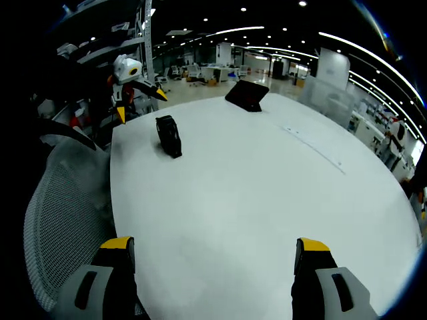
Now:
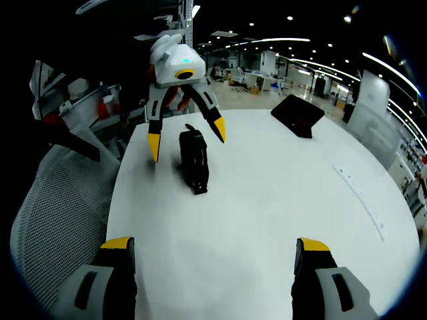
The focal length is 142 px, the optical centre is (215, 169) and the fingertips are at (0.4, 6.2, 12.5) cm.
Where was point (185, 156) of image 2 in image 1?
[162, 133]
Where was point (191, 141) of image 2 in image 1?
[165, 121]
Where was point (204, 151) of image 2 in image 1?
[175, 127]
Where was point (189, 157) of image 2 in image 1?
[165, 132]
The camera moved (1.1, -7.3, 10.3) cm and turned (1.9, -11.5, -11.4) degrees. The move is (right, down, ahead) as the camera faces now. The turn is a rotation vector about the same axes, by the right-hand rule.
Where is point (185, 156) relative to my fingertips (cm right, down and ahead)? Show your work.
Same point in image 1: (162, 133)
Lens distortion: too large to triangulate
Estimated depth ≈ 24.5 cm
Right of the camera = (x − centre x) × depth ÷ focal length = (185 − 215) × 24.5 ÷ 142 = -5.2 cm
Down from the camera = (y − centre y) × depth ÷ focal length = (156 − 169) × 24.5 ÷ 142 = -2.2 cm
From the fingertips = (right, down, depth) − fingertips = (-5.2, -2.2, 24.5) − (0.4, 6.2, 12.5) = (-5.6, -8.4, 12.0) cm
Between the fingers? no
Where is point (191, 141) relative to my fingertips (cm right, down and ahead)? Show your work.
Same point in image 1: (165, 121)
Lens distortion: too large to triangulate
Estimated depth ≈ 24.0 cm
Right of the camera ≈ -4.2 cm
Down from the camera ≈ -5.0 cm
From the fingertips = (right, down, depth) − fingertips = (-4.2, -5.0, 24.0) − (0.4, 6.2, 12.5) = (-4.6, -11.2, 11.5) cm
Between the fingers? no
